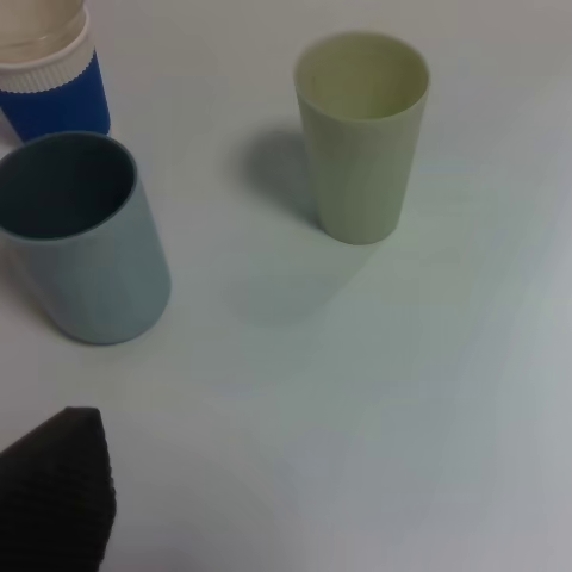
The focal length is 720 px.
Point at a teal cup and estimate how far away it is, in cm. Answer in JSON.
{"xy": [82, 240], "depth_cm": 31.9}
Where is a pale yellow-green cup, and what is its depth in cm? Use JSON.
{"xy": [361, 137], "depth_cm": 35.9}
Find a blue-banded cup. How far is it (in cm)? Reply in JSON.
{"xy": [50, 78], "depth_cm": 41.7}
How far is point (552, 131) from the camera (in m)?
0.517
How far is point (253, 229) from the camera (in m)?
0.449
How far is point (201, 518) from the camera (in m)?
0.339
